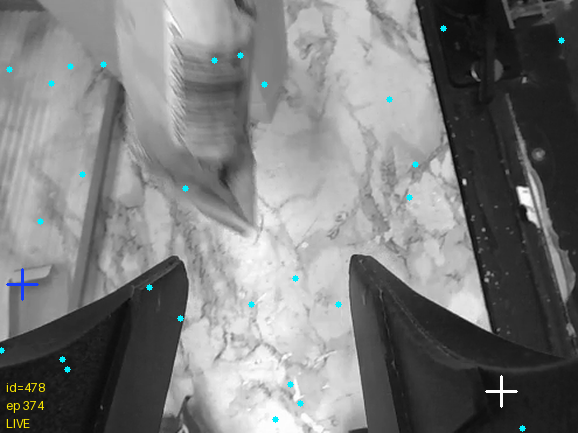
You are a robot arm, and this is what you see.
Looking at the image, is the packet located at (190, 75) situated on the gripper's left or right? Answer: left
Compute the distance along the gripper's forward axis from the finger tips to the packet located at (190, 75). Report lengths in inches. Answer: approximately 0.6 inches
